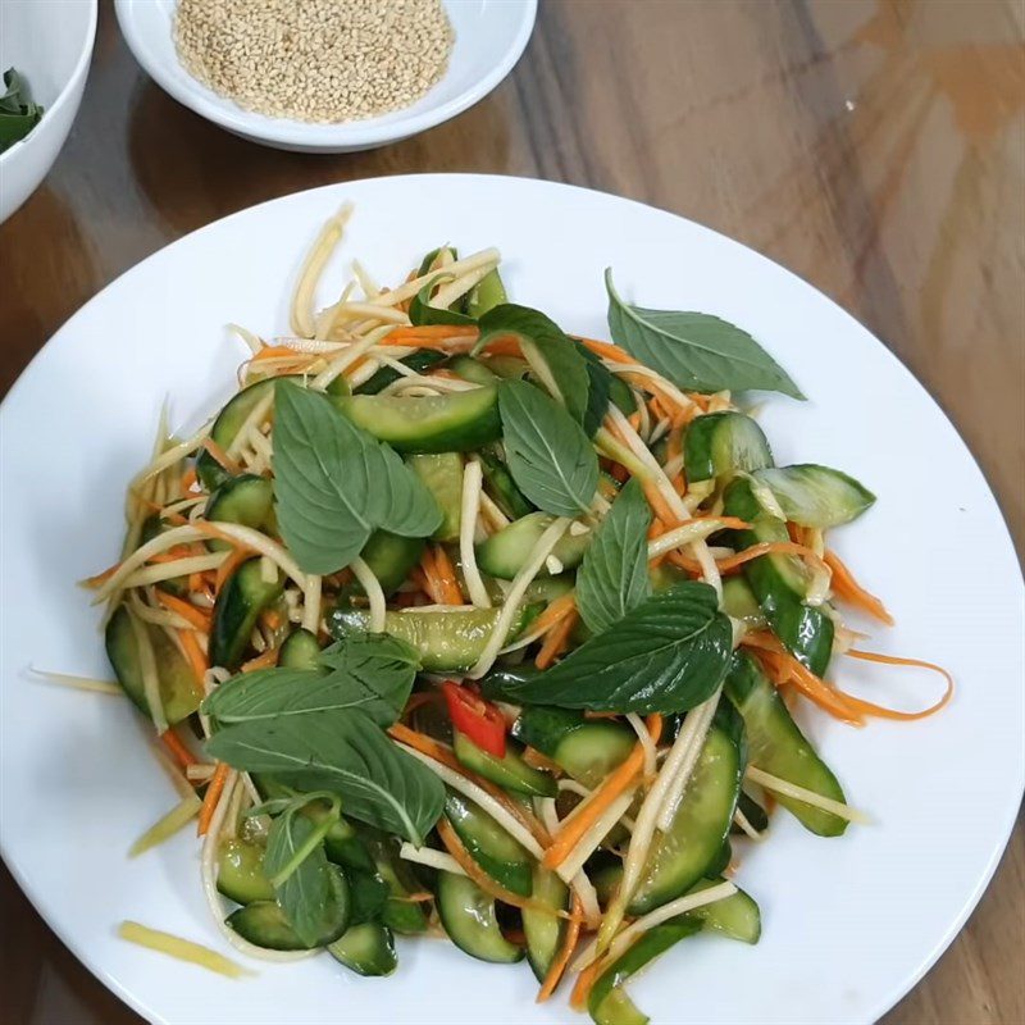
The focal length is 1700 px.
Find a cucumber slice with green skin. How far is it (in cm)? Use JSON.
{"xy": [432, 632], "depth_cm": 46.9}
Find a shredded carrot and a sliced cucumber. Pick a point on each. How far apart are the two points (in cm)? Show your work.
Shredded carrot: pixel (600, 800), depth ≈ 45.9 cm
Sliced cucumber: pixel (696, 818), depth ≈ 45.7 cm
Difference across the image ≈ 2.6 cm
Depth difference = 45.9 − 45.7 = 0.2 cm
Distance = √(difference across the image² + depth difference²) = √(2.6² + 0.2²) = 2.6 cm
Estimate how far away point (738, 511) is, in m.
0.50
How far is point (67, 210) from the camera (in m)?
0.61
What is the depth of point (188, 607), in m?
0.49
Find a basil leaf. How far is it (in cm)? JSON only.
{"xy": [340, 765], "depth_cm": 42.9}
